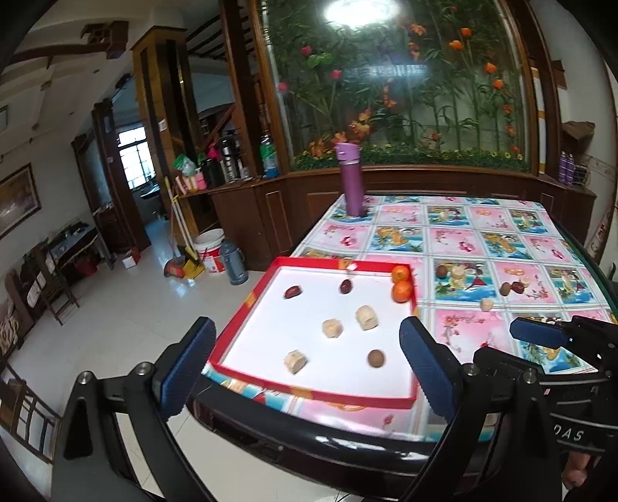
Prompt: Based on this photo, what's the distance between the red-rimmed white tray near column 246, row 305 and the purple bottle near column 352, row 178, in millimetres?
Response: 459 millimetres

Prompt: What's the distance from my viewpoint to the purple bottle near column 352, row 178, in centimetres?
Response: 63.5 centimetres

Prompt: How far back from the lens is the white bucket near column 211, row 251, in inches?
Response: 72.4 inches

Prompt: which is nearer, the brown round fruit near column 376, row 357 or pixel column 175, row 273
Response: the brown round fruit near column 376, row 357

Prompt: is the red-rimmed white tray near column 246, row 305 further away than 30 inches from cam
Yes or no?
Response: no

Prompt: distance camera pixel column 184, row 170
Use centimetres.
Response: 168.9 centimetres

